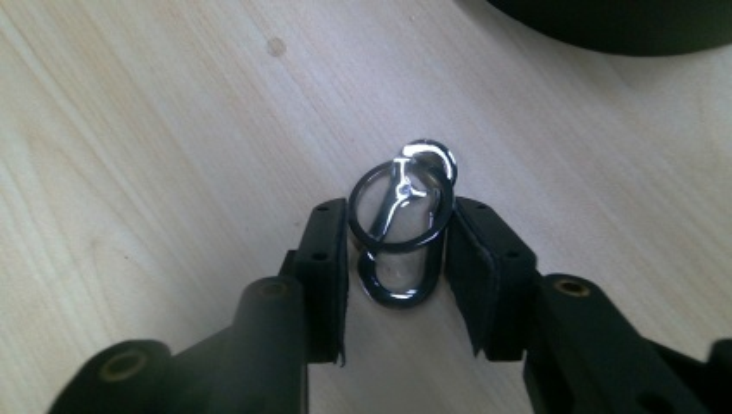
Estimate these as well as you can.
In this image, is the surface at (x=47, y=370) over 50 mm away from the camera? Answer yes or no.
Yes

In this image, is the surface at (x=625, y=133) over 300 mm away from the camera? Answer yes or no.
No

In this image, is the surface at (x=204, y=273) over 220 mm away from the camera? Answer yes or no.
No

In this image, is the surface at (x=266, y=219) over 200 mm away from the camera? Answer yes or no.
No

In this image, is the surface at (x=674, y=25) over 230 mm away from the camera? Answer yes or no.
No

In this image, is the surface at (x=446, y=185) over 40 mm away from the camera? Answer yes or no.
Yes

